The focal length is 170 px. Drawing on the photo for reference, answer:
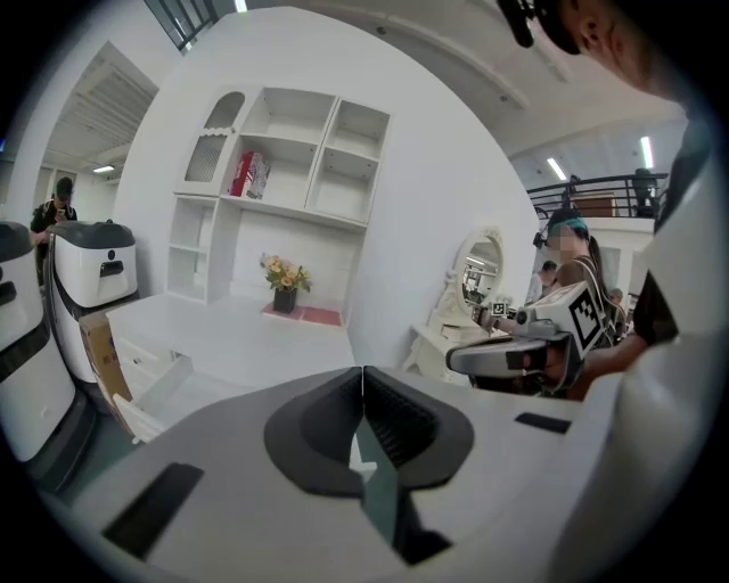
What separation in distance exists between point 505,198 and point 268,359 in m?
1.990

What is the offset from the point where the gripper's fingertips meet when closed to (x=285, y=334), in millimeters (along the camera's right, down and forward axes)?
(-327, 134, 540)

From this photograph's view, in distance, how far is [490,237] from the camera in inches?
45.37

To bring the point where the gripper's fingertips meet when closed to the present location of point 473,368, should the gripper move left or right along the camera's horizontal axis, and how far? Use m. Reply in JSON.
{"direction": "right", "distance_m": 0.104}

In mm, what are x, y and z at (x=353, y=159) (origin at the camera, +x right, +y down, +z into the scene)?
(-49, -617, 711)

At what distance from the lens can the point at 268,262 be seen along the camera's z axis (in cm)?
67.2

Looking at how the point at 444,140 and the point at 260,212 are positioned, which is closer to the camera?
the point at 260,212

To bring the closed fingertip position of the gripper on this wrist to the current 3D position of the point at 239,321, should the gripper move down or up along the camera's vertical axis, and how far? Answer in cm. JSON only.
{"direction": "down", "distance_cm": 8.8}

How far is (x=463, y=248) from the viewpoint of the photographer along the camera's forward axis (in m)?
1.124

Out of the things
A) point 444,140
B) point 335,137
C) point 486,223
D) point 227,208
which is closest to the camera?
point 227,208

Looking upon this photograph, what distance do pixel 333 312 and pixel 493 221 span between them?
4.764ft

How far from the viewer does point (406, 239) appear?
1043 millimetres

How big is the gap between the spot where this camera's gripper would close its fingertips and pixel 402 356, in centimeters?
123.2

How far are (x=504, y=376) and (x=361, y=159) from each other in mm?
907

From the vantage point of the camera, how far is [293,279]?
0.673 m

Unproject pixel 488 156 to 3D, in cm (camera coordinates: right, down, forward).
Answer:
(106.6, -113.3, 106.2)

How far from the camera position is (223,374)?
1.205 ft

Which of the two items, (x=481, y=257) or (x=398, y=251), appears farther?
(x=481, y=257)

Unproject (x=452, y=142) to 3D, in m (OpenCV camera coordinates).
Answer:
(0.670, -1.099, 0.977)

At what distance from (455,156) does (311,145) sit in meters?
1.040

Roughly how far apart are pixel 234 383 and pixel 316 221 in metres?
0.795

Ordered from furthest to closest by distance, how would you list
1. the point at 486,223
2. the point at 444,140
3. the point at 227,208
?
the point at 486,223 → the point at 444,140 → the point at 227,208

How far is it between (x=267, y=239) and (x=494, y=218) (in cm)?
169.8

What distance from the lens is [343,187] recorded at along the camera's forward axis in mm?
902

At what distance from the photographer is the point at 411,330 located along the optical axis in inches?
46.69

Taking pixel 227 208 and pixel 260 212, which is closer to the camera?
pixel 227 208

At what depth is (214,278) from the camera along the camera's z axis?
0.689m
